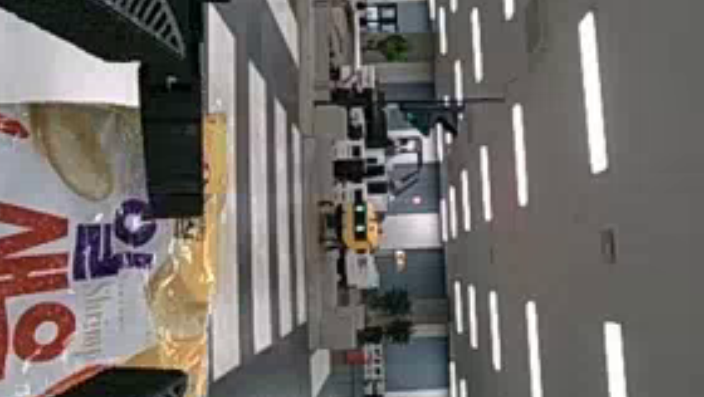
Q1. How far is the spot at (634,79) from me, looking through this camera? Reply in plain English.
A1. The camera's distance to the spot at (634,79) comes out to 11.7 feet.

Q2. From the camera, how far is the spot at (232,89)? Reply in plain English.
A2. The camera is separated from the spot at (232,89) by 12.5 feet.

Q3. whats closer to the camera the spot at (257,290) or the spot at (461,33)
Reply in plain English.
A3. Between the spot at (257,290) and the spot at (461,33), the lens is nearest to the spot at (257,290).

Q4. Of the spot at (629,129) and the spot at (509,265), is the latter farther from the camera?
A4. yep

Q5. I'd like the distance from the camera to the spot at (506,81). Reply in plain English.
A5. The camera is separated from the spot at (506,81) by 23.5 feet.

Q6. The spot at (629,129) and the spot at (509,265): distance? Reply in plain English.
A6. Between the spot at (629,129) and the spot at (509,265), the distance is 13.2 feet.

